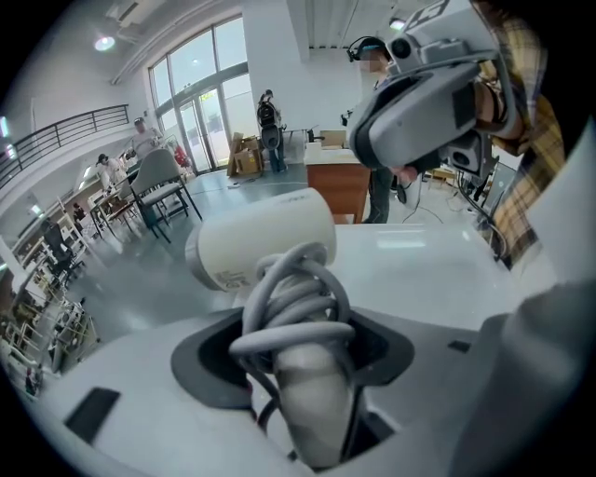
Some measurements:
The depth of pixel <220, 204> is one hundred sixty-five centimetres.
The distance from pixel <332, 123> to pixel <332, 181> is two hundred seventy-seven centimetres.
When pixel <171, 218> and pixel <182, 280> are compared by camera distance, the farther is pixel <171, 218>.
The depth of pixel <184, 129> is two hundred ninety-three centimetres.
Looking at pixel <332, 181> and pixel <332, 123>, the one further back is pixel <332, 123>.
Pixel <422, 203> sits one hundred fifty-three centimetres from the camera.
